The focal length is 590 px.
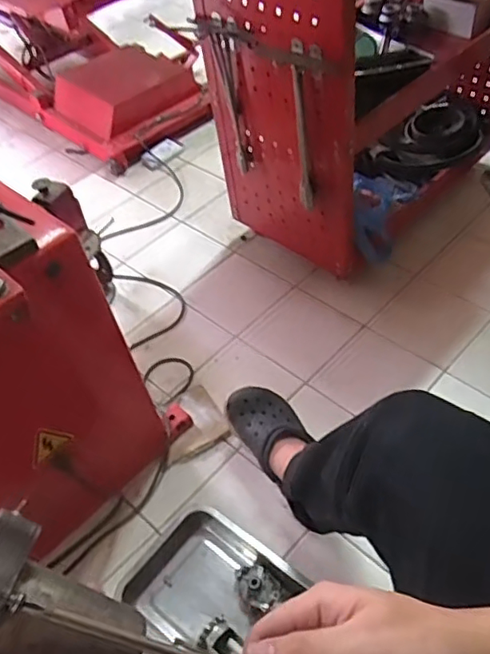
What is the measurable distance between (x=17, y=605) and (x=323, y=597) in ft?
0.473

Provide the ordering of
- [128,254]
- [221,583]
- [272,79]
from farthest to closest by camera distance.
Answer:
[128,254]
[272,79]
[221,583]

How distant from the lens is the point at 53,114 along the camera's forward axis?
6.585 ft

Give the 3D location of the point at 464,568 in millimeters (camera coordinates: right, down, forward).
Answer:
(161, 176, 417)

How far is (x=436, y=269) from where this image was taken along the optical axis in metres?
1.459

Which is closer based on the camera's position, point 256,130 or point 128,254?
point 256,130

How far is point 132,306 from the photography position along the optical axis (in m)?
1.425

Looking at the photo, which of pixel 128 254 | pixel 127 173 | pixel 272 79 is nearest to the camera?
pixel 272 79

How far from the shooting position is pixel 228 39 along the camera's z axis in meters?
1.089

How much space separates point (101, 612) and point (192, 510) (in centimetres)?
76.4

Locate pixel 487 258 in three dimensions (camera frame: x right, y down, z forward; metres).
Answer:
(0.623, -0.174, 1.473)

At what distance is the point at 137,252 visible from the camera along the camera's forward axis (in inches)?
61.32

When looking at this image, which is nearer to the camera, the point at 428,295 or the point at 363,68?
the point at 363,68

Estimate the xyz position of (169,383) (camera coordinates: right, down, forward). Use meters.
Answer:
(-0.158, 0.121, 1.258)

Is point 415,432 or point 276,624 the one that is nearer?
point 276,624

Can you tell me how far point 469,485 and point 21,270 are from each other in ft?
1.821

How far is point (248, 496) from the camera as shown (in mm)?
1044

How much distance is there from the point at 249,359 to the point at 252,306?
0.529 feet

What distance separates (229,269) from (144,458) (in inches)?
20.08

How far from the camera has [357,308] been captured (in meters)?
1.343

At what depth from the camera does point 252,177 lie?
1350 millimetres

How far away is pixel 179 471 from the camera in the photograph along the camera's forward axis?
3.655 feet

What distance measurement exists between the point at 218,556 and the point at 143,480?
20.9 cm
